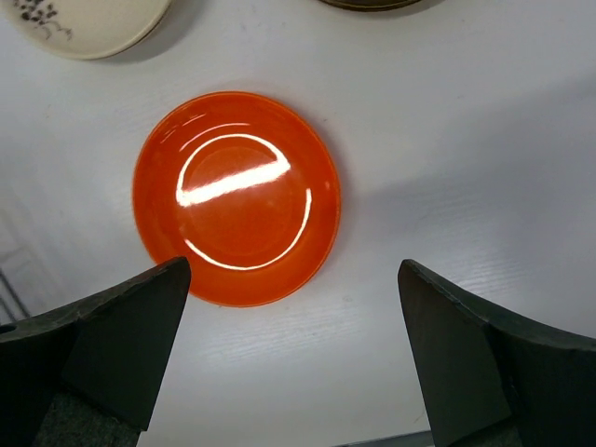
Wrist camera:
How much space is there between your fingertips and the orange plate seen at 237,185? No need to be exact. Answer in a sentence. Measured at the fingertips, my distance to the orange plate seen at 237,185 is 0.13 meters.
